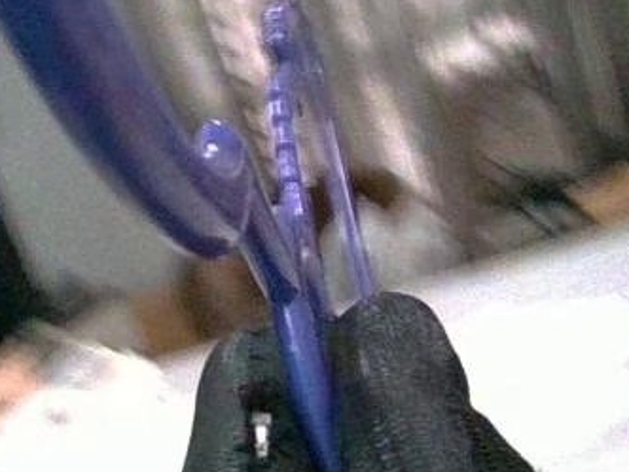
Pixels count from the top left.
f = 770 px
**I need to know which is nearer the camera, point (311, 302) or point (622, 450).**
Point (311, 302)

**From this vantage point, how far off is point (31, 387)? Answer in millimeters.**
446 mm

**the depth at point (559, 408)? Answer in millimeters.**
480 mm

**How far back from point (315, 471) is point (19, 431) along the optical axis? Answer in millimeters.**
351 mm

**Judging from the image, how far is point (415, 349) from point (622, 450)? Answer in millimeters.**
392 mm

**Depth estimate for point (415, 349), please. Answer in millimeters.**
78 mm

**Any idea how far point (559, 408) is from point (315, 471)? Answer in millimeters.**
447 mm

